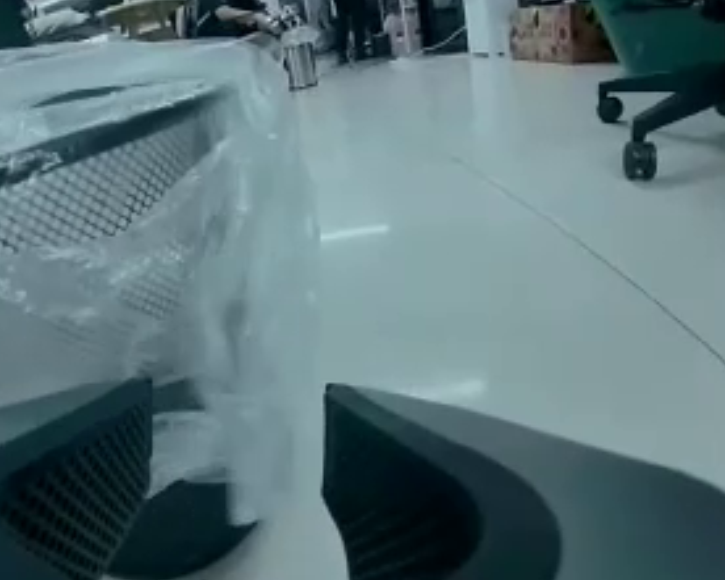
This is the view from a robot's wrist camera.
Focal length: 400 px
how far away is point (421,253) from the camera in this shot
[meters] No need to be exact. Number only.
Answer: 0.5
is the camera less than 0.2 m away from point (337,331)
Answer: No.
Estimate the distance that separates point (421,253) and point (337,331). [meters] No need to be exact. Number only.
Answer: 0.2
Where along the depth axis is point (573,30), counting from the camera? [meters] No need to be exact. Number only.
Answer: 1.7
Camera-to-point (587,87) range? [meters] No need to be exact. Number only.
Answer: 1.3
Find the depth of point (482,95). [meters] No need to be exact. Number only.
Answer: 1.4
